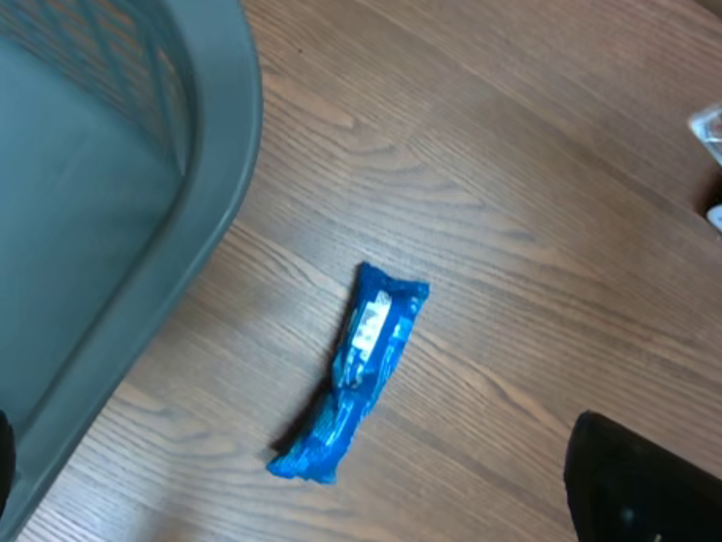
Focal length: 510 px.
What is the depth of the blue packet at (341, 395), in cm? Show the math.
Physical span ≈ 17.9 cm
Edges: (303, 478), (395, 280)
Span in the image = √((395 − 303)² + (478 − 280)²) = 218 px
Depth = focal length × physical span ÷ span in the image = 510 × 17.9 ÷ 218 = 41.9 cm
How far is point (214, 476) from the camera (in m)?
0.430
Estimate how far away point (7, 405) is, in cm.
40.3
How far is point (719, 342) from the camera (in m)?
0.460
